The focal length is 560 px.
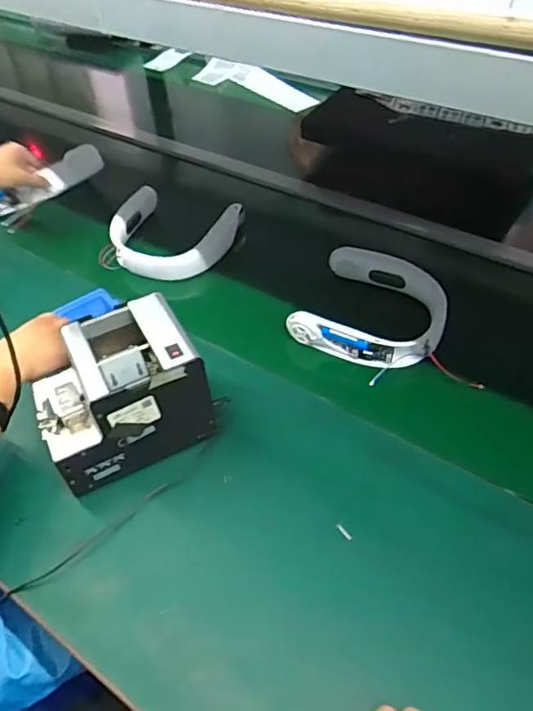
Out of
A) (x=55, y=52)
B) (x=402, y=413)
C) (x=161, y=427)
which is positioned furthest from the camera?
(x=55, y=52)

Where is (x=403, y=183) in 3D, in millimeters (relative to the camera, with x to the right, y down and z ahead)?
(346, -435, 1404)

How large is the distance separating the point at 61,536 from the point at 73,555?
0.032 meters

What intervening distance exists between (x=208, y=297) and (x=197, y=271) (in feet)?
0.152

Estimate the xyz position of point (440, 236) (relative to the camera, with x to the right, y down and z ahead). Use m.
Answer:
(0.400, -0.274, 1.279)

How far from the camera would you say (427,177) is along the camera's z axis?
1.359m

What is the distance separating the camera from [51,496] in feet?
2.167

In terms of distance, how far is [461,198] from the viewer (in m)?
1.323

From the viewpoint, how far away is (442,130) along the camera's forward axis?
51.02 inches

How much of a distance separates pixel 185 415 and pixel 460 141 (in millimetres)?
1001

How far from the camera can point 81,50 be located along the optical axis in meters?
2.039

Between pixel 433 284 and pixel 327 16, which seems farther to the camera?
pixel 433 284

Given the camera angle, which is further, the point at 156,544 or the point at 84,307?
the point at 84,307

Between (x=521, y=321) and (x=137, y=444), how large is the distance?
83.9 cm

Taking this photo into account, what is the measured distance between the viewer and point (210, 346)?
2.552 feet

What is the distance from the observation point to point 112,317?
65.4cm

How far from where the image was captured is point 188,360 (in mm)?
592

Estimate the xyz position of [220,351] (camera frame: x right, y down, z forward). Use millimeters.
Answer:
(-64, -5, 773)

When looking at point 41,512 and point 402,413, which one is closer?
point 41,512

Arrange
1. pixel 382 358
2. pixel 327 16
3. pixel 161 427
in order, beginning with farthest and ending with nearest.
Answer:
pixel 382 358 → pixel 161 427 → pixel 327 16

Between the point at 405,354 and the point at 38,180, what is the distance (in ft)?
2.306

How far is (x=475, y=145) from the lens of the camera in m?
1.260

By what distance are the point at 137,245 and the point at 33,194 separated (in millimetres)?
208
